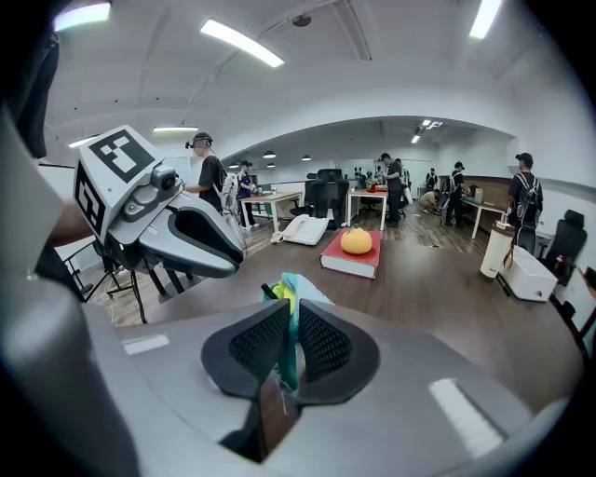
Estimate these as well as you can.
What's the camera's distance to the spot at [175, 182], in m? 0.125 m
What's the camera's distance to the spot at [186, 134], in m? 3.508 m
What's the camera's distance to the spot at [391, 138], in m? 4.053 m
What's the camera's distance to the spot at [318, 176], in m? 1.717 m
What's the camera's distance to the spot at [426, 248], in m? 0.485 m
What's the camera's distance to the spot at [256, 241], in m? 2.645 m
